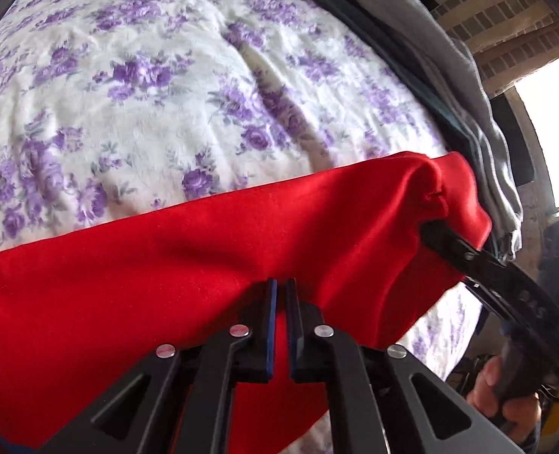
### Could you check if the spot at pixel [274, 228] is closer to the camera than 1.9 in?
Nope

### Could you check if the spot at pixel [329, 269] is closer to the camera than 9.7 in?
Yep

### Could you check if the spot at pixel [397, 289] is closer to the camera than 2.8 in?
Nope

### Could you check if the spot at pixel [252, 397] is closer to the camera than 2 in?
Nope

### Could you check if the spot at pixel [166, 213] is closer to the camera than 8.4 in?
Yep

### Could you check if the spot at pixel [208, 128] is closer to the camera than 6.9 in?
Yep

